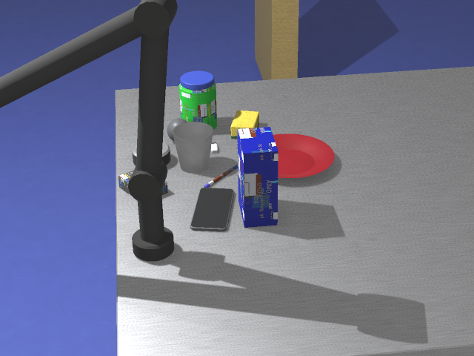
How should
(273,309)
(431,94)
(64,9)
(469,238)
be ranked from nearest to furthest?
(273,309) < (469,238) < (431,94) < (64,9)

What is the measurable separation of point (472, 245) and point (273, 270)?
39.3 centimetres

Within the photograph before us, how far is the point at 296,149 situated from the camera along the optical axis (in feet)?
6.582

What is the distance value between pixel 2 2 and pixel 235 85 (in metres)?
3.128

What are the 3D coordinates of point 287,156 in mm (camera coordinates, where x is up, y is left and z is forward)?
(48, -115, 1978)

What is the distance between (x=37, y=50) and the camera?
4413mm

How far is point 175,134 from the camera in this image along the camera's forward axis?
6.318 feet

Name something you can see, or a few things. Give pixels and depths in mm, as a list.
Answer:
- plate (301, 156): 1980 mm
- sponge (244, 122): 2064 mm

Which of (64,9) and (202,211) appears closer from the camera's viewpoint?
(202,211)

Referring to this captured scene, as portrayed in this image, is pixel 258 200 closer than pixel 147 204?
No

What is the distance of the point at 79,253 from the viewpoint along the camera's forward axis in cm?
289.2

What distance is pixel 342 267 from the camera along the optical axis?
1.624 metres

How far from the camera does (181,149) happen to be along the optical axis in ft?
6.223

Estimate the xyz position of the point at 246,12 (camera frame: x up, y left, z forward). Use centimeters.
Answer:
(91.8, -5.5, 483.7)

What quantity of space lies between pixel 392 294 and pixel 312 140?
556 millimetres

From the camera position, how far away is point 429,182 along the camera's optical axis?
1.879m

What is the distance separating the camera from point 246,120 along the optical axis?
6.794ft

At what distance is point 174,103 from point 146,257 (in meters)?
0.684
